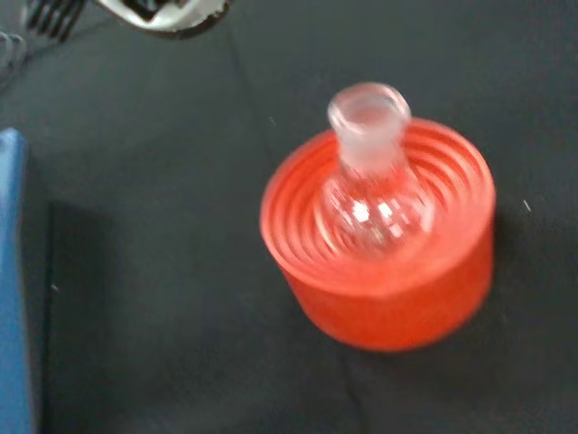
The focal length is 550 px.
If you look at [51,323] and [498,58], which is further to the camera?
[498,58]

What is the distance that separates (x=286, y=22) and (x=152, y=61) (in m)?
0.113

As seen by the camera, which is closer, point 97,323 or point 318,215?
point 318,215

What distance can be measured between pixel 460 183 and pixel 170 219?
173mm

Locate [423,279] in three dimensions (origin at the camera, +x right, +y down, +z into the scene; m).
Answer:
(0.047, 0.022, 0.199)

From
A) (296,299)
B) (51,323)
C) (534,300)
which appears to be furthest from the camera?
(51,323)

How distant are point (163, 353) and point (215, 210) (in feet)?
0.295

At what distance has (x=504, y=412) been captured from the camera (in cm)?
21.0

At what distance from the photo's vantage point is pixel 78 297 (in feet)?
1.017

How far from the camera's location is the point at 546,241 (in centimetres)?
24.9

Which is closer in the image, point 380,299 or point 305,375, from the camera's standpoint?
point 380,299

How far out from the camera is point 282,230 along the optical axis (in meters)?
0.236

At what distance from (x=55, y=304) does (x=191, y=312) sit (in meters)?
0.087

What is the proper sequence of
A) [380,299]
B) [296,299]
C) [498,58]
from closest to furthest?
1. [380,299]
2. [296,299]
3. [498,58]

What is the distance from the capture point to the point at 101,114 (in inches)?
16.55

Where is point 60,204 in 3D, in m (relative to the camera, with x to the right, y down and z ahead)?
(-0.152, -0.009, 0.366)

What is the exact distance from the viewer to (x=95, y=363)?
278mm

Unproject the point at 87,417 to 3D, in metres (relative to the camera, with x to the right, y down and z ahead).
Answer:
(-0.095, 0.093, 0.260)

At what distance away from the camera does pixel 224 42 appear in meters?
0.436

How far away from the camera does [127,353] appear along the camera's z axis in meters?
0.277

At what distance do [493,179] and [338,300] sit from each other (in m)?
0.120

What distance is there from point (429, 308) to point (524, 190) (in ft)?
0.311

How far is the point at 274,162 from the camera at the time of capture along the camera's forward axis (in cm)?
33.4
